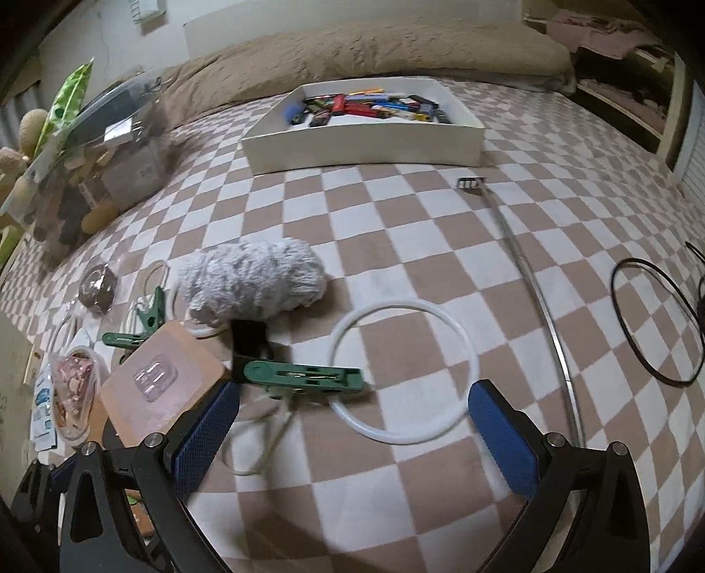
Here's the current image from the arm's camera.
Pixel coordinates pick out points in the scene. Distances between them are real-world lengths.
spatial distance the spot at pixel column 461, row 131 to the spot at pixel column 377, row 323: 21.8 cm
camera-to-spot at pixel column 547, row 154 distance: 27.4 cm
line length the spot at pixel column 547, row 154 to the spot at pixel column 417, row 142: 22.3 cm
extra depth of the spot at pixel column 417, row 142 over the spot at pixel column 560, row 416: 13.4 cm
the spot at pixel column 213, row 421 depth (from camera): 8.3 cm
